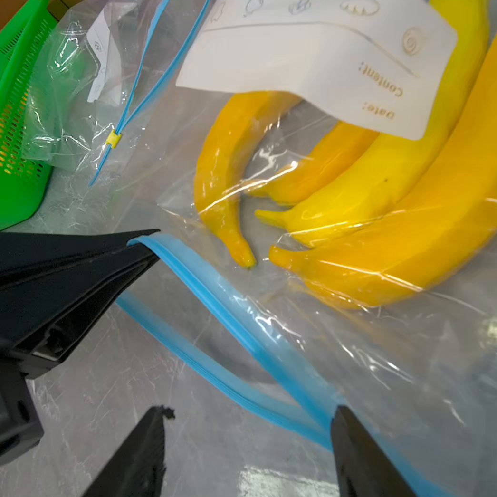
**For a person standing where the camera is and facing the same way, which hand, right or left, is farther from the bananas?**
left

**Would lifting the bananas straight up in the picture leave it on the right side of the image?**
yes

